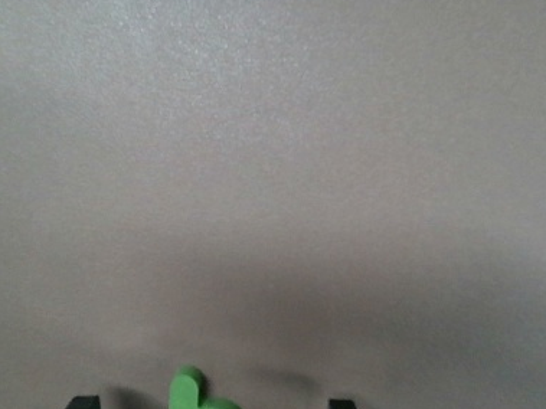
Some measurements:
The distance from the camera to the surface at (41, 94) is 6.4 inches.
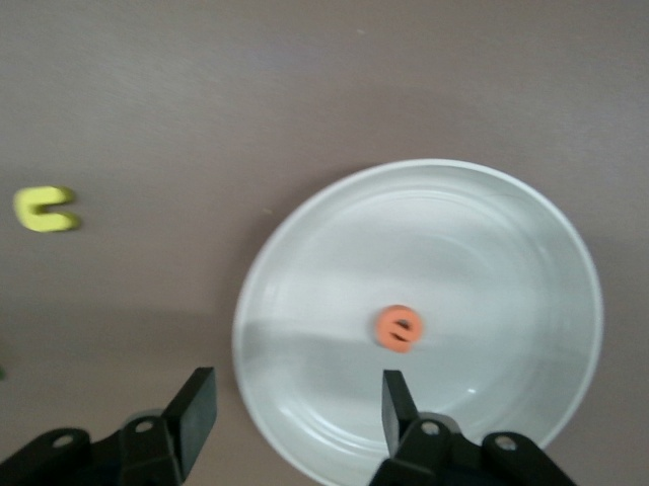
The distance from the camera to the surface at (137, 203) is 8.5 inches.
